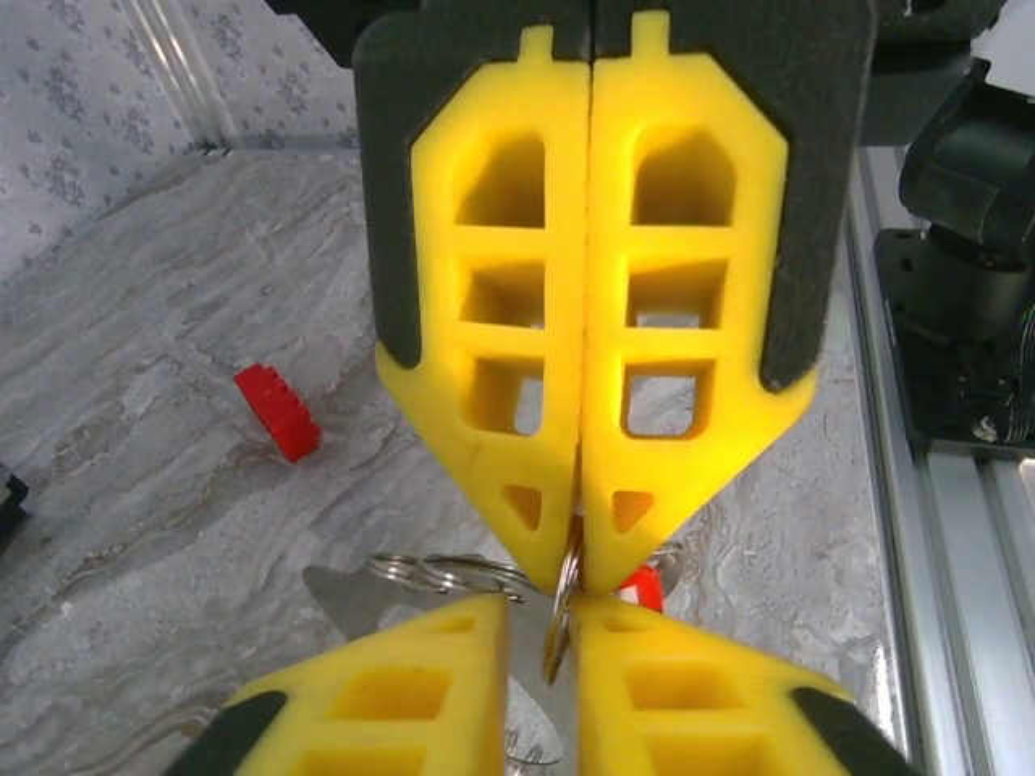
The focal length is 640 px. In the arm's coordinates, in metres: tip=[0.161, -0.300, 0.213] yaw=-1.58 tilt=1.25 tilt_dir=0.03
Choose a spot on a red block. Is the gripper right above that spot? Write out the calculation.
Red block: pixel (270, 400)
Spot straight below the gripper: (534, 627)
Offset right in the image ≈ -0.179 m
Offset up in the image ≈ 0.225 m
Image right, in the arm's axes = (cos(yaw), sin(yaw)) = (cos(-1.58), sin(-1.58)) = (-0.009, -1.000)
Image up, in the arm's axes = (-sin(yaw), cos(yaw)) = (1.000, -0.009)
Move = offset right * image right + offset up * image up = -0.179 * (-0.009, -1.000) + 0.225 * (1.000, -0.009) = (0.227, 0.177) m
Target = tip + move = (0.161, -0.300) + (0.227, 0.177) = (0.388, -0.123) m
Distance to move = sqrt(0.227^2 + 0.177^2) = 0.288 m
Lined up (within 0.02 m)? 0.288 >= 0.02, so no
